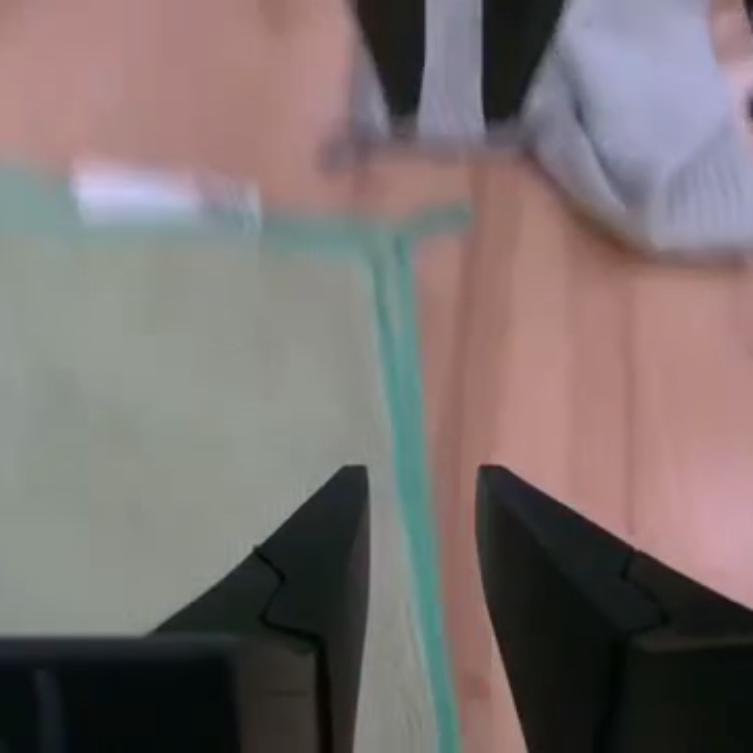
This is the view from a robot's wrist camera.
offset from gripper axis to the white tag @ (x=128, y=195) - left: 0.091 m, up: 0.037 m
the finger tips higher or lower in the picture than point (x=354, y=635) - higher
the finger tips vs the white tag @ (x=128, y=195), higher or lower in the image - lower
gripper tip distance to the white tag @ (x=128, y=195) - 0.172 m
